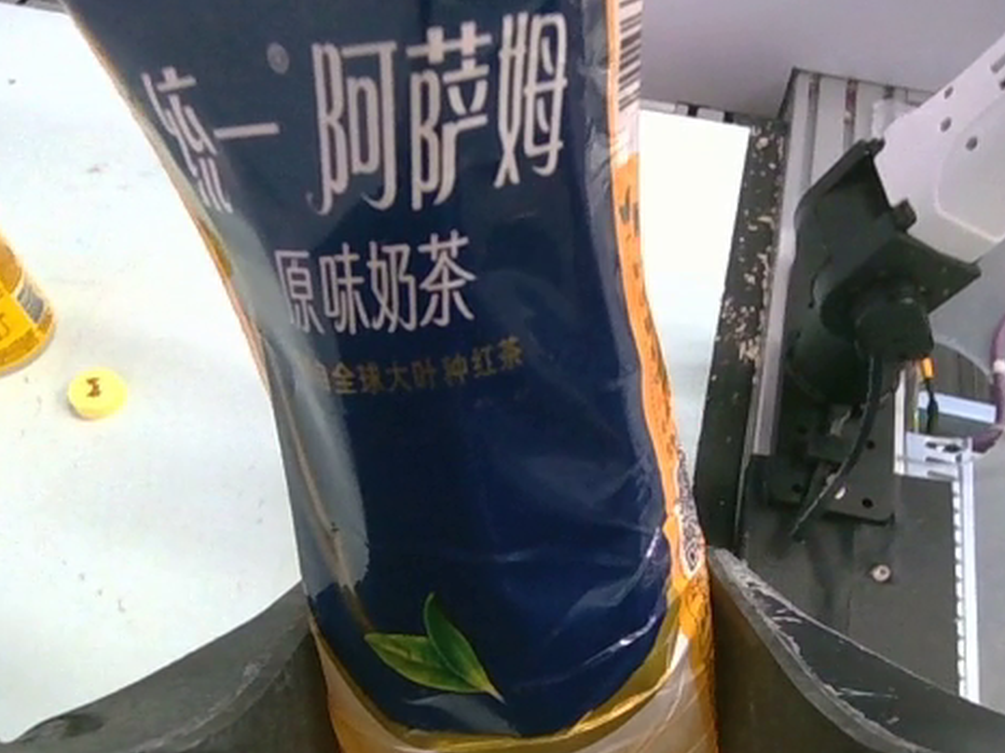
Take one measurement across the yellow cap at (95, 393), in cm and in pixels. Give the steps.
Real span ≈ 3.4 cm
Edges: (67, 393), (126, 393)
Span in the image = 126 - 67 = 59 px
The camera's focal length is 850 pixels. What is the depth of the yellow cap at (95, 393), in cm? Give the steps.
Depth = focal length * real span / span in the image = 850 * 3.4 / 59 = 49.0 cm
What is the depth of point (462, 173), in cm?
7.1
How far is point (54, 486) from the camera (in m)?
0.479
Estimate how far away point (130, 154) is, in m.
0.621
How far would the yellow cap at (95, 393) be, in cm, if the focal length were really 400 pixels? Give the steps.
Depth = focal length * real span / span in the image = 400 * 3.4 / 59 = 23.1 cm
